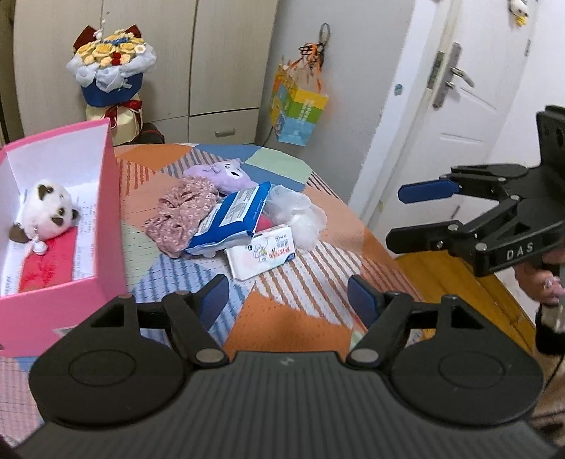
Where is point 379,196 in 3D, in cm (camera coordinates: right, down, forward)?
(32.2, -7.5, 86.6)

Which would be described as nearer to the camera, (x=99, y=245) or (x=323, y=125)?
(x=99, y=245)

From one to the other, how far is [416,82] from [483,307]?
1.33m

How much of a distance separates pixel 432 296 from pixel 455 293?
201 millimetres

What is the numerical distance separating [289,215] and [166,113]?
0.86m

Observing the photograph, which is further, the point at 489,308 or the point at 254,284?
the point at 489,308

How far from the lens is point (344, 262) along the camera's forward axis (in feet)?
1.13

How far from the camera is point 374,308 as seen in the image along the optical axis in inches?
4.19

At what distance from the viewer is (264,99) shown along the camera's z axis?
115.8cm

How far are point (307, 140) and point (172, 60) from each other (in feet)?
1.95

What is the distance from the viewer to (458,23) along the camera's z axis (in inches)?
18.13

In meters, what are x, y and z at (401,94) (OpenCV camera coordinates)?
(0.314, -0.334, 0.608)

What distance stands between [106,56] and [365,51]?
706mm

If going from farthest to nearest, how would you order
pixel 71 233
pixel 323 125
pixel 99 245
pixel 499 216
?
1. pixel 323 125
2. pixel 71 233
3. pixel 99 245
4. pixel 499 216

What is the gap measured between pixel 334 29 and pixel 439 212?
1003 mm

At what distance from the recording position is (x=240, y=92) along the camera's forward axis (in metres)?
1.05

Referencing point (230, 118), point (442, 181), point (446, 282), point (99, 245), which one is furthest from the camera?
point (446, 282)

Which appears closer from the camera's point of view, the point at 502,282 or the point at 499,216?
the point at 499,216

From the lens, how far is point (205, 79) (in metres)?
0.92

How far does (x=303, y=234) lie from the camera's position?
0.33 meters

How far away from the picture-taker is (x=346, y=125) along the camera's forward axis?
2.478ft

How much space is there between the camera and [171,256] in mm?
287

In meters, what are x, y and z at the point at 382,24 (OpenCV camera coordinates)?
(0.262, -0.517, 0.530)
